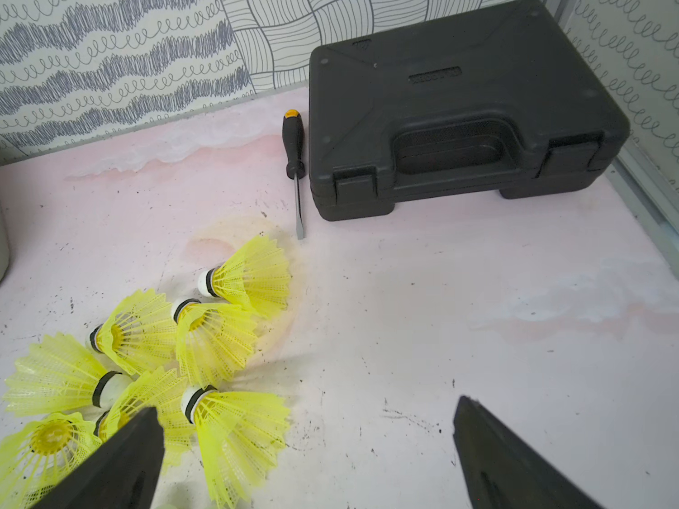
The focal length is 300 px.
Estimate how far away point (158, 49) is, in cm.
39.5
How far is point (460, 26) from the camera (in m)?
0.293
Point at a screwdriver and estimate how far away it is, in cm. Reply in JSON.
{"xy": [293, 128], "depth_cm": 34.0}
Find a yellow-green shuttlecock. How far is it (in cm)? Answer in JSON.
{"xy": [251, 281], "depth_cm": 23.4}
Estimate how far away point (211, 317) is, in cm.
23.1
